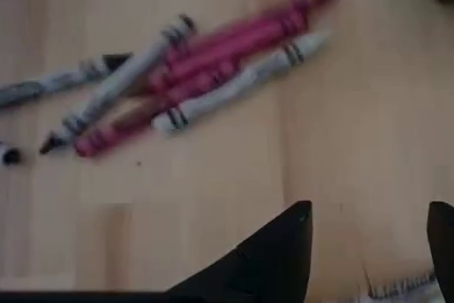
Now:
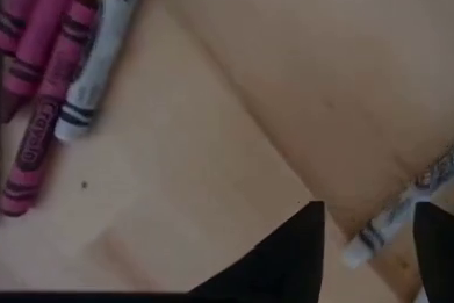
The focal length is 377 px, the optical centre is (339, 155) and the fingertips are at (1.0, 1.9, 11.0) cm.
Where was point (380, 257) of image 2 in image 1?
out of view
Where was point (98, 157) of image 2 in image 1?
[165, 151]
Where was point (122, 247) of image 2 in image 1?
[127, 228]
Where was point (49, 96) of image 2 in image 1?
[169, 98]
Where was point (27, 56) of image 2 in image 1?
[177, 71]
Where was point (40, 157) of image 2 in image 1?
[131, 127]
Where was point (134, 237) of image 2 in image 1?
[141, 220]
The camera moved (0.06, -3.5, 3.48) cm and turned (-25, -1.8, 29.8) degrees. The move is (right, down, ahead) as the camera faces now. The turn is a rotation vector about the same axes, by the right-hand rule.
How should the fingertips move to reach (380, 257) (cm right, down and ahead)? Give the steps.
Match in image 1: out of view, so can't triangulate
Depth: about 13.4 cm
Right of the camera = (x - centre x) * depth / focal length = (380 - 339) * 13.4 / 377 = 1.5 cm
Down from the camera = (y - centre y) * depth / focal length = (257 - 155) * 13.4 / 377 = 3.6 cm
From the fingertips = (right, down, depth) - fingertips = (1.5, 3.6, 13.4) - (1.0, 1.9, 11.0) = (0.5, 1.7, 2.4) cm
Would closing now pinch that exact spot? no
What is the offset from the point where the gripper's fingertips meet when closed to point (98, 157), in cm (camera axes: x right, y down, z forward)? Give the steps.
Match in image 1: (165, 151)
Lens distortion: small
With the camera's turn undone = (165, 151) rotated by (25, 1.8, -29.8) degrees = (149, 77)
Disparity in y = 77 - 157 = -80 px
Pixels from centre = 77 - 155 = -78 px
Depth = (focal length * move down - pixels from centre * move ahead) / disparity = (377 * (-3.5) - (-78) * 3.48) / (-80) = (-1319.5 - (-271.44)) / (-80) = -1048.06 / (-80) = 13.1 cm
Right of the camera = (x - centre x) * depth / focal length = (98 - 339) * 13.1 / 377 = -8.4 cm
Down from the camera = (y - centre y) * depth / focal length = (157 - 155) * 13.1 / 377 = 0.1 cm
From the fingertips = (right, down, depth) - fingertips = (-8.4, 0.1, 13.1) - (1.0, 1.9, 11.0) = (-9.4, -1.8, 2.1) cm
Would closing now pinch that exact spot? no
